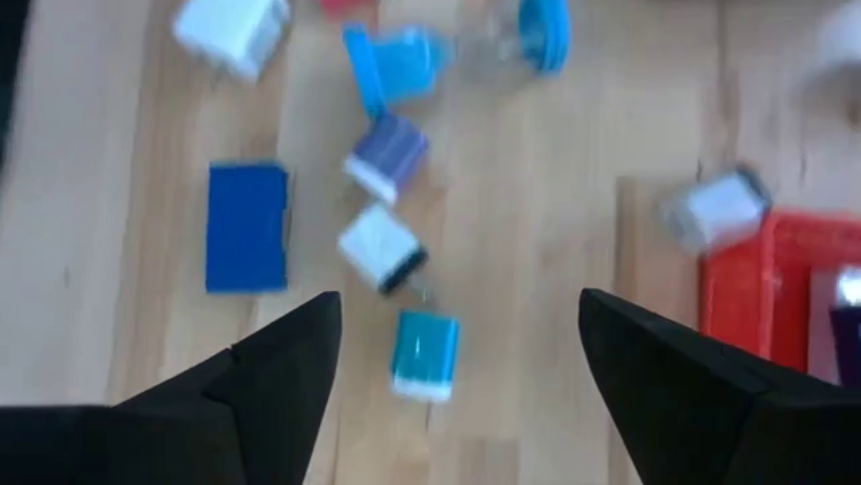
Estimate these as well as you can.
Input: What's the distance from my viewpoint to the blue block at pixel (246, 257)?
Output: around 20.5 cm
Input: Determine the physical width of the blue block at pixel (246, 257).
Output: around 3.5 cm
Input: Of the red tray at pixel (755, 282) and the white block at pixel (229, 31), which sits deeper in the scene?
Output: the white block
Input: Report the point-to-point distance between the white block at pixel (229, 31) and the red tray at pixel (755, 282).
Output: around 25.3 cm
